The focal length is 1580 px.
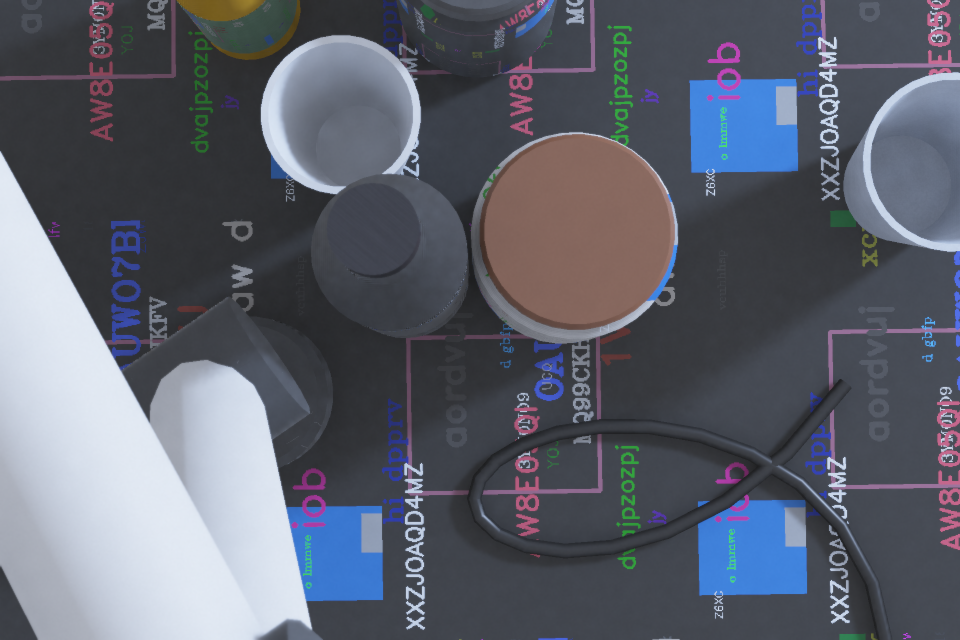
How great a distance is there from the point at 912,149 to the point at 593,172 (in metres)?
0.197

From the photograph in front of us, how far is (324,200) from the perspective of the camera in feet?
2.451

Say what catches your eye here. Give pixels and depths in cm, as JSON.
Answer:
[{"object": "cup", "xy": [340, 112], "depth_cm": 74.4}]

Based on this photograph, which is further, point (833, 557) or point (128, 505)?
point (833, 557)

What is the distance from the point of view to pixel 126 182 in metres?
0.747

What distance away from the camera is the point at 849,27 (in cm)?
75.0

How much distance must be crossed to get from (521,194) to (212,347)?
139mm

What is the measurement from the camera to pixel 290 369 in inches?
27.92

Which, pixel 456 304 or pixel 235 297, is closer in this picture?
pixel 456 304

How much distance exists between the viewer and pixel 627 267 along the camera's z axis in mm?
627

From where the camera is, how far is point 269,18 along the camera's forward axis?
69.3 cm

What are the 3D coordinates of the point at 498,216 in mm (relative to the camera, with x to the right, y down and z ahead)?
(7, -41, 628)

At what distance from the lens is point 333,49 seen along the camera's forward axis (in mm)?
658

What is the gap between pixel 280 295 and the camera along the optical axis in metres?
0.745

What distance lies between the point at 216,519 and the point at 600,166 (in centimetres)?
26.3

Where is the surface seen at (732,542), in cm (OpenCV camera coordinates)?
(11.8, 10.4, 74.1)

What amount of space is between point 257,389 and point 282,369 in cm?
3.5

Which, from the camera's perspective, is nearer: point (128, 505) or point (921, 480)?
point (128, 505)
